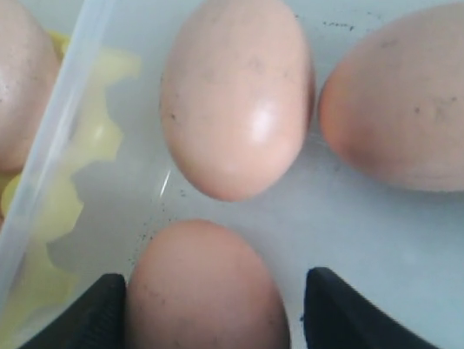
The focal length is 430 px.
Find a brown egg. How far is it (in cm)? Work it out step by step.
Location: (404, 112)
Endpoints: (404, 16), (404, 187)
Size in the image = 187 - 16 = 171 px
True size ≈ 3.8 cm
Depth = focal length * true size / size in the image = 430 * 3.8 / 171 = 9.6 cm
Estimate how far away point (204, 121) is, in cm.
10.1
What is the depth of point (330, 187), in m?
0.136
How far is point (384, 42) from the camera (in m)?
0.094
